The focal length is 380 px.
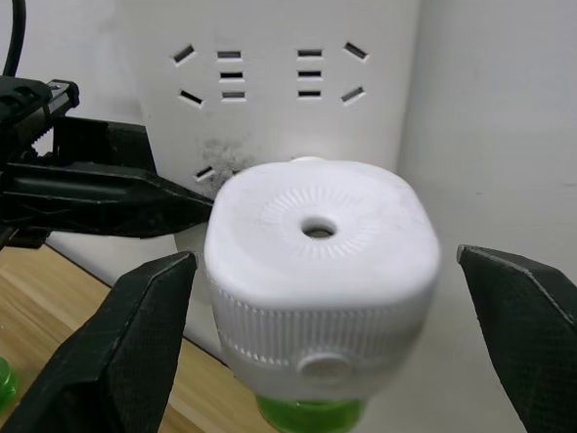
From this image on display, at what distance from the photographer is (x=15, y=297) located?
1.377 feet

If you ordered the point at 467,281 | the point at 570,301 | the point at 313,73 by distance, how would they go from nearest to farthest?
1. the point at 570,301
2. the point at 467,281
3. the point at 313,73

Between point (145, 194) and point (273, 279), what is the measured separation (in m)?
0.071

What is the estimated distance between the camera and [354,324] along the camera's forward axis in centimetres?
8.1

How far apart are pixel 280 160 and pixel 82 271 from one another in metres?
0.410

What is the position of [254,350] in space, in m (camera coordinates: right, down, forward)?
(-0.008, 0.031, 0.086)

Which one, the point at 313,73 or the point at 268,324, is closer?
the point at 268,324

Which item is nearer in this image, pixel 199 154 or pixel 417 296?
pixel 417 296

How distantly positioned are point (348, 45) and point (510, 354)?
3.66 inches

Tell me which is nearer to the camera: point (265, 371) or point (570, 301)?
point (570, 301)

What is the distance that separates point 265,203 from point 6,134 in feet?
0.307

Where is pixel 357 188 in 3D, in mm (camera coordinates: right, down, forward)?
(19, -8, 107)

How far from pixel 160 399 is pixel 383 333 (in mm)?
49

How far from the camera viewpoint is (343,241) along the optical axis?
0.091 m

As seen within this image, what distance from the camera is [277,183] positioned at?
4.32 inches

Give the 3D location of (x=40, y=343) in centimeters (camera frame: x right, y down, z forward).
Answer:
(-24.8, 12.7, 37.9)

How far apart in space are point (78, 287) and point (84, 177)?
35.8cm

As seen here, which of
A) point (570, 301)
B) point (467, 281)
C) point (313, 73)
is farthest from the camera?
point (313, 73)

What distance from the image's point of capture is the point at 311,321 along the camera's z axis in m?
0.079

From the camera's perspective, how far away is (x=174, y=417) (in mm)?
328

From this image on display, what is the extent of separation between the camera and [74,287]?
1.421 ft

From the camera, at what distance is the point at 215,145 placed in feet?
0.431

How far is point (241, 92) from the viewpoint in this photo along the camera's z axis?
0.398 feet
